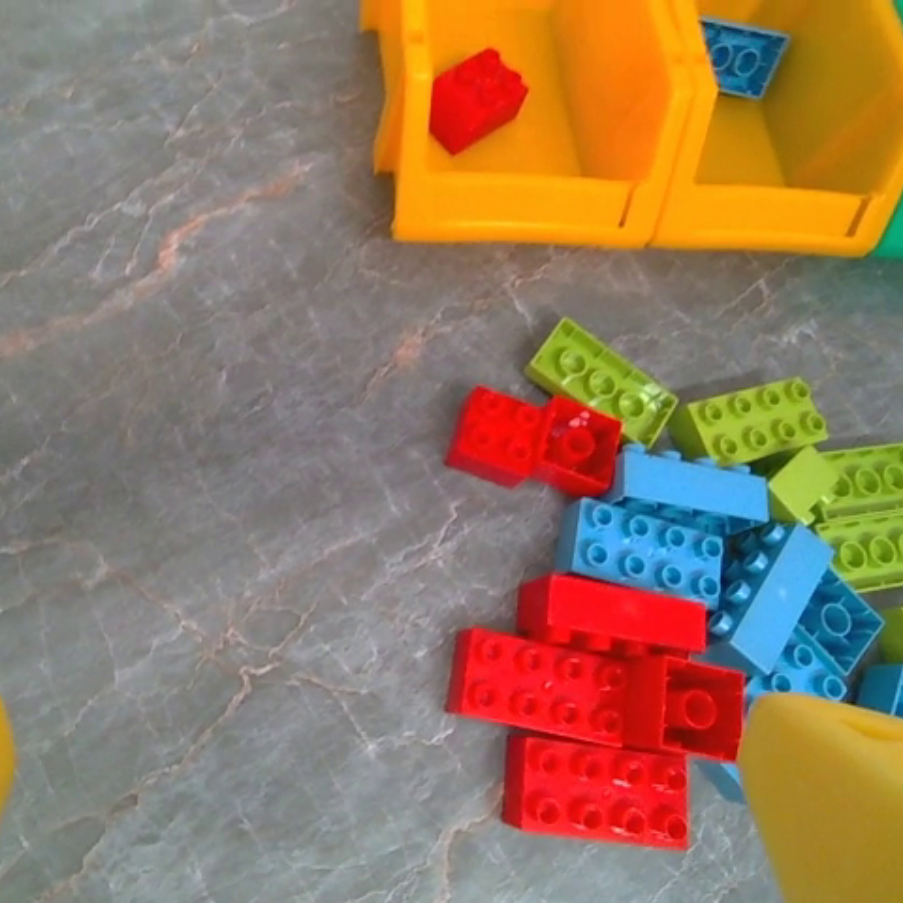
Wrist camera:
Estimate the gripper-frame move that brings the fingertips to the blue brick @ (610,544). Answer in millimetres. right by 94 millimetres; down by 90 millimetres; forward by 183 millimetres
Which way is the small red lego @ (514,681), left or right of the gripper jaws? right
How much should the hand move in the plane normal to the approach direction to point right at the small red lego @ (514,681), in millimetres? right by 52 millimetres; down by 123 millimetres
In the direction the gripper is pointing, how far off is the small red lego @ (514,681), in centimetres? 14.1 centimetres
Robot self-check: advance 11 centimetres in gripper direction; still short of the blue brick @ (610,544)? yes
